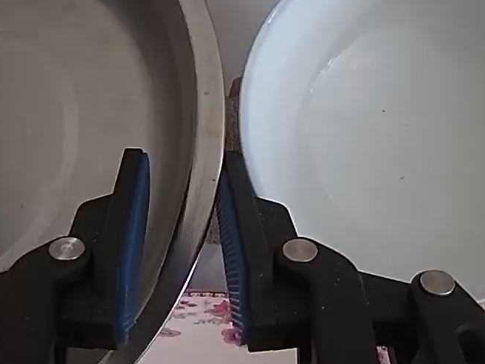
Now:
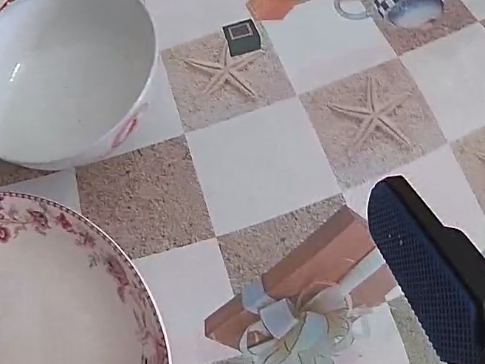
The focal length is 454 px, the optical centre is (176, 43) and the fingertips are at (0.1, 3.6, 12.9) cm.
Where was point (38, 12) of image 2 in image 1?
out of view
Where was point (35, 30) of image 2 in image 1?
[359, 7]
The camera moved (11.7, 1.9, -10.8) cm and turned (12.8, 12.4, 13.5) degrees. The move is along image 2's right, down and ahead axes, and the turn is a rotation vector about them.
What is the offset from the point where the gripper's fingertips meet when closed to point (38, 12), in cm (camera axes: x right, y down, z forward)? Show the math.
Match in image 1: out of view, so can't triangulate
Estimated depth ≈ 26.2 cm
Right of the camera ≈ -8.3 cm
Down from the camera ≈ -1.9 cm
Offset = (right, down, depth) - fingertips = (-8.3, -1.9, 26.2) - (0.1, 3.6, 12.9) = (-8.4, -5.5, 13.3) cm
Is that point where the fingertips would close? no
